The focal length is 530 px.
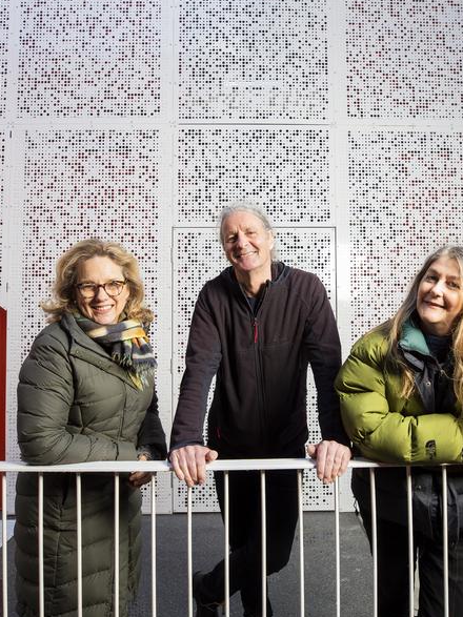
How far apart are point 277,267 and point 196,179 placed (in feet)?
7.12

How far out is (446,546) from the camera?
1.48 meters

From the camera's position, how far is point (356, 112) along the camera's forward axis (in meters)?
3.95

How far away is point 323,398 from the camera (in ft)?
6.05

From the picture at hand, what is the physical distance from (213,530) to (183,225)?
2.14 meters

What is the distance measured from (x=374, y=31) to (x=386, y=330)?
10.6 feet

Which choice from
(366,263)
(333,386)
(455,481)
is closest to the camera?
(455,481)

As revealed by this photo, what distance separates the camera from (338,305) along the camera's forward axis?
154 inches

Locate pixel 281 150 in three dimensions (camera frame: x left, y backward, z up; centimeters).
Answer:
(-37, -395, 116)

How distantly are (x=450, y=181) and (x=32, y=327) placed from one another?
10.8ft

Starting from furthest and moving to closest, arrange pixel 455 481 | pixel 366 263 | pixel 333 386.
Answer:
1. pixel 366 263
2. pixel 333 386
3. pixel 455 481

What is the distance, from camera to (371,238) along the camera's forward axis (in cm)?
392

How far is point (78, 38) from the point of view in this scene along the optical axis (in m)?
4.07

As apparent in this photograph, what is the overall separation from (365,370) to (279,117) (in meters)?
2.85

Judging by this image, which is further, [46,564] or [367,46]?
[367,46]

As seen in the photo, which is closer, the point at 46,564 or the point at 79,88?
the point at 46,564

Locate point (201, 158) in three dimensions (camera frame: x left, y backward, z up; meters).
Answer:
(0.21, -3.98, 1.10)

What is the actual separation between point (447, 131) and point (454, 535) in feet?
10.7

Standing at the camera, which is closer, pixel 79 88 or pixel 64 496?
pixel 64 496

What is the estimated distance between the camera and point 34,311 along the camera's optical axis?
4.00 metres

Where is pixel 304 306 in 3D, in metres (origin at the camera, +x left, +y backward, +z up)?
(-0.27, -1.94, 0.01)

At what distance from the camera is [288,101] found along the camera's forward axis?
3.97m

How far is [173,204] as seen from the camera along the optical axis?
3972 millimetres
